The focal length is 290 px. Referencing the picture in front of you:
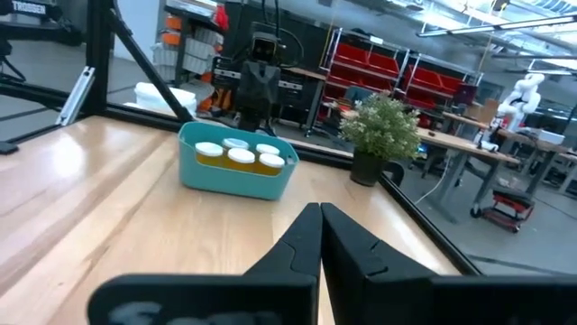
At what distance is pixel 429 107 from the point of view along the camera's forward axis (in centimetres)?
428.6

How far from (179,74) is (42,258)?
2559 millimetres

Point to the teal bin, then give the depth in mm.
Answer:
(236, 171), 467 mm

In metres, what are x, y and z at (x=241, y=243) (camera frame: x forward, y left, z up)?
(0.381, 0.064, -0.104)

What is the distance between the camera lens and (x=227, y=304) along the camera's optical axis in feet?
0.118

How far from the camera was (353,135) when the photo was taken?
65.7 centimetres

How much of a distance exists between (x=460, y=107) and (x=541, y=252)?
6.376 ft

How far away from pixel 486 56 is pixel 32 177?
5.835 meters

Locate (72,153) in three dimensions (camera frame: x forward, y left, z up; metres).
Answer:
(0.483, 0.363, 0.016)

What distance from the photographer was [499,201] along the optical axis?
316.8cm

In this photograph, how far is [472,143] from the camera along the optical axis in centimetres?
283.0

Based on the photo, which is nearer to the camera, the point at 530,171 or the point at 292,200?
the point at 292,200

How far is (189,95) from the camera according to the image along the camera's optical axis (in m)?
2.292

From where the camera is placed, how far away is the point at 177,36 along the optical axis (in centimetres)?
241.6

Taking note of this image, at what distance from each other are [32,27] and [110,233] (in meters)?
0.748

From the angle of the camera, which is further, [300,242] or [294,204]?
[294,204]

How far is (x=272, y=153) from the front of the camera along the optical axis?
1.786 feet

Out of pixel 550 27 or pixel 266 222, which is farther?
pixel 550 27
